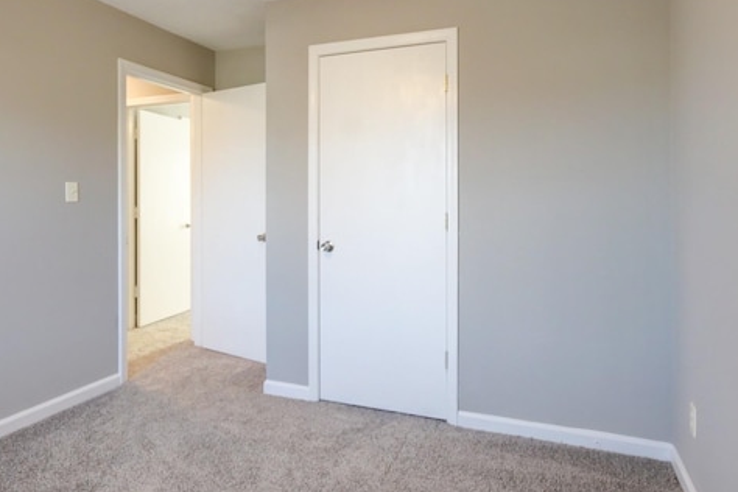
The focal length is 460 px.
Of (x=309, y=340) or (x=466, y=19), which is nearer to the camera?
(x=466, y=19)

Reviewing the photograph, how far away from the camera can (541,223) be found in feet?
7.34

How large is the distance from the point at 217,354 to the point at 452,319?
2.11m

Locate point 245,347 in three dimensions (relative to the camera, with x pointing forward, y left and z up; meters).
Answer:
(3.65, 0.94, -0.77)

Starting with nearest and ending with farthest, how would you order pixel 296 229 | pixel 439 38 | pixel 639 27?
pixel 639 27
pixel 439 38
pixel 296 229

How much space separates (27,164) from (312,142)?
1.50 metres

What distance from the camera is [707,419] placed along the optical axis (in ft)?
5.25

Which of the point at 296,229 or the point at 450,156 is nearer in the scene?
the point at 450,156

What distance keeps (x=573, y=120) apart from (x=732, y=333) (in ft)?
3.85

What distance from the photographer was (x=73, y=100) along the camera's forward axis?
9.04 feet

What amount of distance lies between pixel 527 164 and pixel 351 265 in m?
1.13

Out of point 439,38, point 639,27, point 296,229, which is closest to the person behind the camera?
point 639,27

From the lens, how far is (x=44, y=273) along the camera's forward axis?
105 inches

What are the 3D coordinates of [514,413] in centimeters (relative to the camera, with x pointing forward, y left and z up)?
(239, -75, -85)

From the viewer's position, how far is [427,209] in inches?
97.7

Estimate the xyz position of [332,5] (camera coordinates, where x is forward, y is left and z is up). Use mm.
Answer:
(2602, 207, 1399)

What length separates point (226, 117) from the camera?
3.54 metres

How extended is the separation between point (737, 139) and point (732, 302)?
0.49 meters

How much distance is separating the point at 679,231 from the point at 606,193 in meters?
0.35

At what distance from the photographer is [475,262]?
7.86 ft

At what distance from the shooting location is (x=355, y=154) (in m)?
2.62

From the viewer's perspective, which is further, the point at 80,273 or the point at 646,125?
the point at 80,273

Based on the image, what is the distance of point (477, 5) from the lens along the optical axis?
228cm
